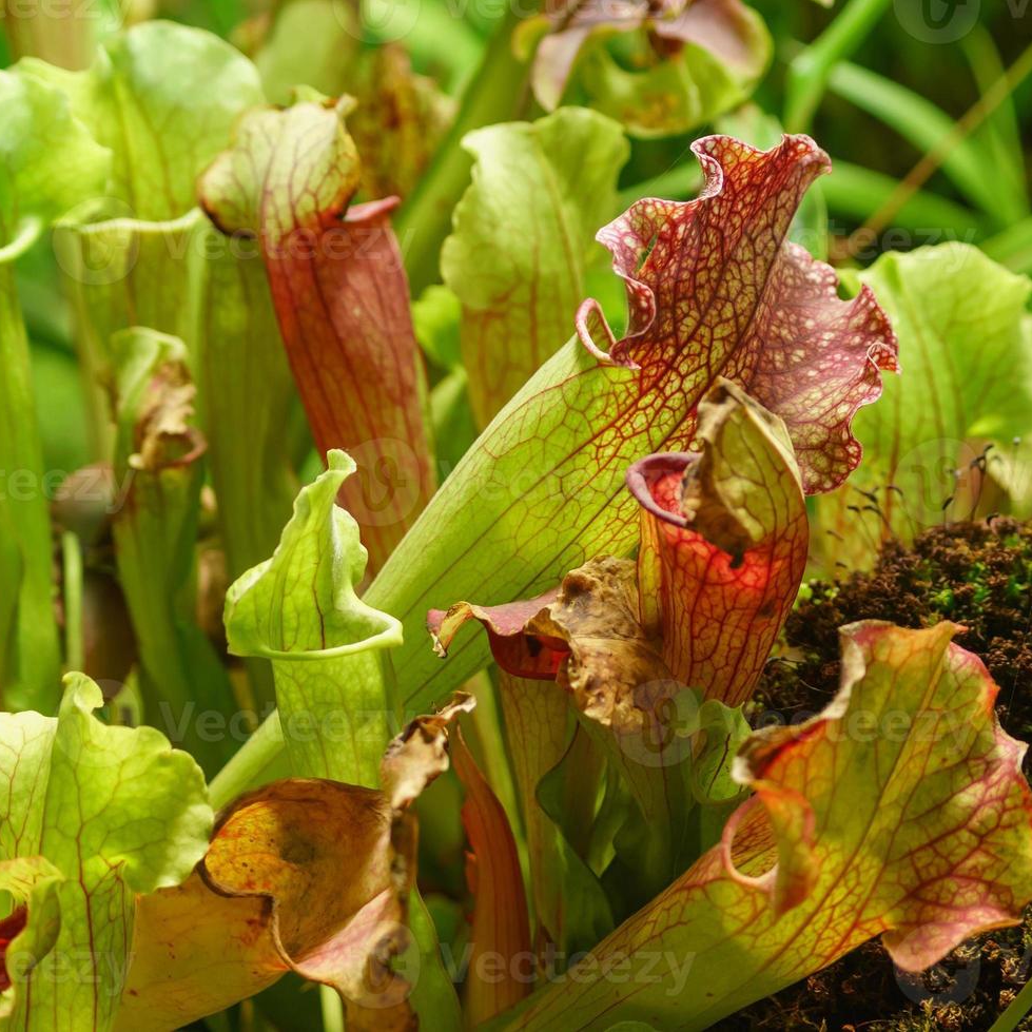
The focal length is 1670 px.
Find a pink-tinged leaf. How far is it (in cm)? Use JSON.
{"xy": [646, 391], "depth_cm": 27.8}
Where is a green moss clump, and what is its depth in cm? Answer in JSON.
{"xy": [1018, 622], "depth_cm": 32.0}
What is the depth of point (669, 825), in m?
0.29
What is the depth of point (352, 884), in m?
0.26
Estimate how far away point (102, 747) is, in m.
0.26
